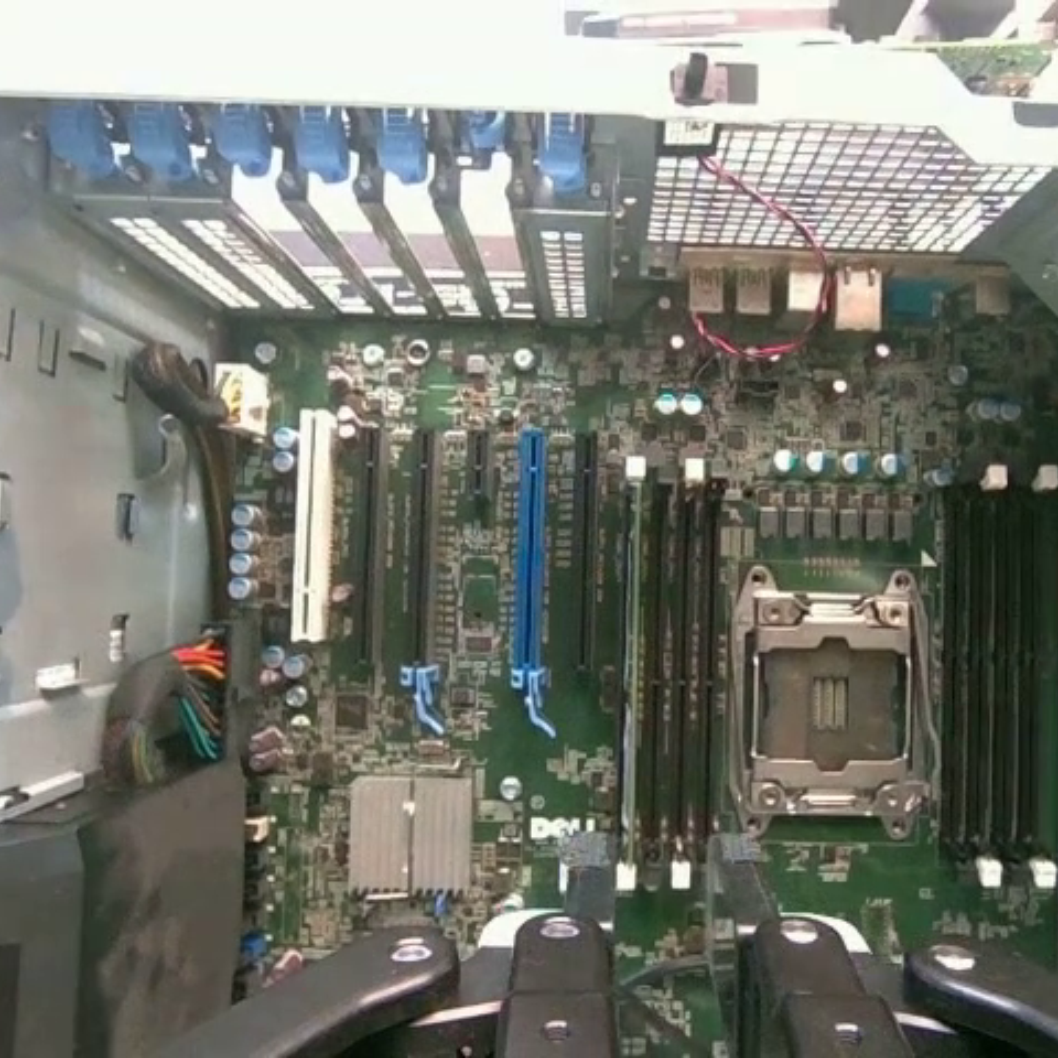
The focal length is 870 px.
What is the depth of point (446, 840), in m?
0.327
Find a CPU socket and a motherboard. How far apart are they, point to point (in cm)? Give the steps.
CPU socket: pixel (827, 684), depth: about 33.7 cm
Motherboard: pixel (651, 589), depth: about 33.9 cm
Offset in the image plane: about 7.8 cm
Depth offset = 33.9 - 33.7 = 0.2 cm
Straight-line distance = sqrt(offset in the image plane^2 + depth offset^2) = sqrt(7.8^2 + 0.2^2) = 7.8 cm
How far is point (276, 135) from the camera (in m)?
0.223
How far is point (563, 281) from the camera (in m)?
0.290
